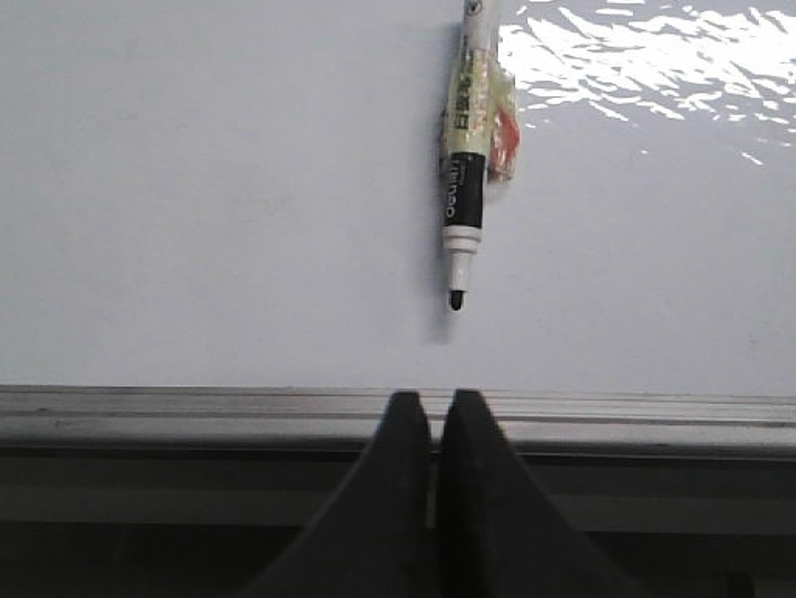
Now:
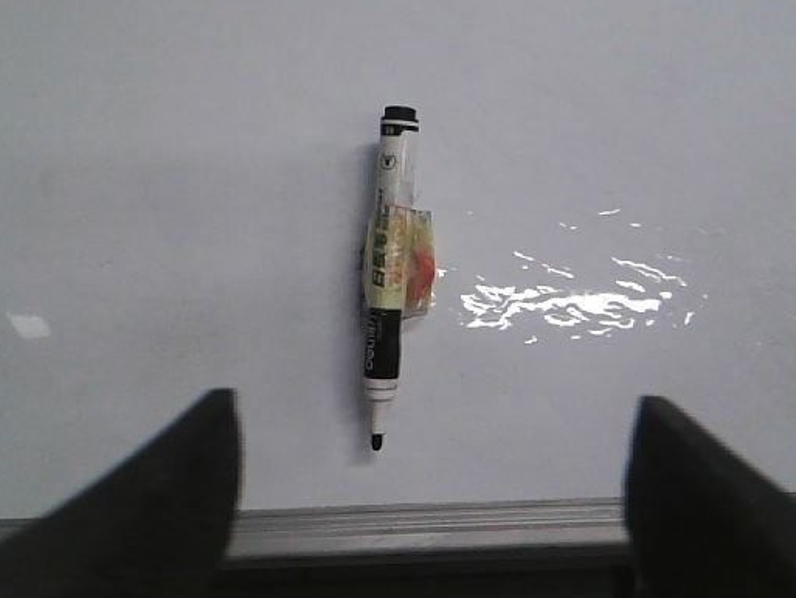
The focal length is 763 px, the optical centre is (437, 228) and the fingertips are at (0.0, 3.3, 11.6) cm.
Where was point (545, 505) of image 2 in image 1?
[650, 399]
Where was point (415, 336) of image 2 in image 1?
[498, 207]
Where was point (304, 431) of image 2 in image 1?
[375, 303]
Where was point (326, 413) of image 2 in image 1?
[400, 286]
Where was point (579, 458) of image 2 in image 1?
[688, 347]
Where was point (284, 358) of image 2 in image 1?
[356, 226]
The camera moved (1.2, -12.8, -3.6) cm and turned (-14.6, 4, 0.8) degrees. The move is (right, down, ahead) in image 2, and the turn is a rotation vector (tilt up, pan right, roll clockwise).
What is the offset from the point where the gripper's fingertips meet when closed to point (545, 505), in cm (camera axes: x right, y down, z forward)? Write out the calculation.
In image 1: (650, 399)
Lens distortion: small
Corrected for the turn = (650, 399) rotated by (14.6, -4, -0.8) degrees = (590, 198)
Shift in y = 198 − 505 = -307 px
Pixels from centre = 198 − 228 = -30 px
Depth = (focal length × move down − pixels from centre × move ahead) / shift = (763 × (-12.8) − (-30) × (-3.6)) / (-307) = (-9766.4 − 108) / (-307) = -9874.4 / (-307) = 32.2 cm
Right of the camera = (x − centre x) × depth / focal length = (545 − 437) × 32.2 / 763 = 4.6 cm
Down from the camera = (y − centre y) × depth / focal length = (505 − 228) × 32.2 / 763 = 11.7 cm
Offset = (right, down, depth) − fingertips = (4.6, 11.7, 32.2) − (0.0, 3.3, 11.6) = (4.6, 8.4, 20.6) cm
Would the fingertips close on that exact spot? no
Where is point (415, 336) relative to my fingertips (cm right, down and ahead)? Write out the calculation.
In image 1: (498, 207)
Lens distortion: small
Corrected for the turn = (498, 207) rotated by (14.6, -4, -0.8) degrees = (444, 6)
Shift in y = 6 − 336 = -330 px
Pixels from centre = 6 − 228 = -222 px
Depth = (focal length × move down − pixels from centre × move ahead) / shift = (763 × (-12.8) − (-222) × (-3.6)) / (-330) = (-9766.4 − 799.2) / (-330) = -10565.6 / (-330) = 32.0 cm
Right of the camera = (x − centre x) × depth / focal length = (415 − 437) × 32.0 / 763 = -0.9 cm
Down from the camera = (y − centre y) × depth / focal length = (336 − 228) × 32.0 / 763 = 4.5 cm
Offset = (right, down, depth) − fingertips = (-0.9, 4.5, 32.0) − (0.0, 3.3, 11.6) = (-0.9, 1.2, 20.4) cm
Would the fingertips close on that exact spot? no
